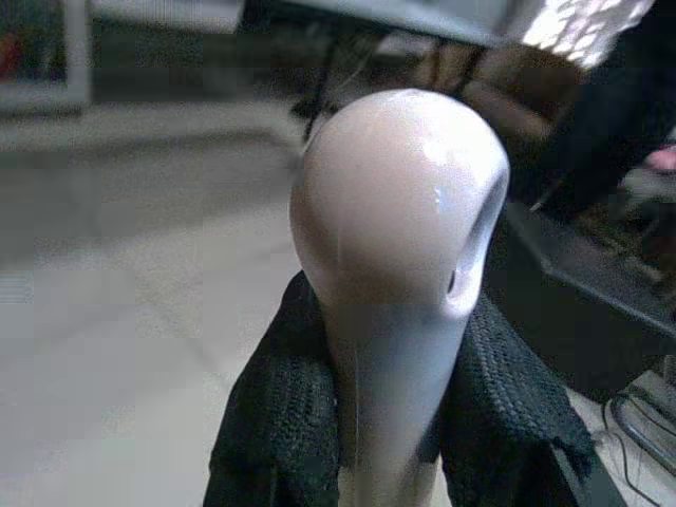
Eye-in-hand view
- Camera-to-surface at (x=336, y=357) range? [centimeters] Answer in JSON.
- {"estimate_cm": 6.1}
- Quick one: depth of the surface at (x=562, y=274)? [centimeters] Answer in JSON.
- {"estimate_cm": 93.1}
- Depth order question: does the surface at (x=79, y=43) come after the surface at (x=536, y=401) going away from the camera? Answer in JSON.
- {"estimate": true}
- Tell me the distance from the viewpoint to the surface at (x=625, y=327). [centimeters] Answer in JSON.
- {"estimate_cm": 92.2}
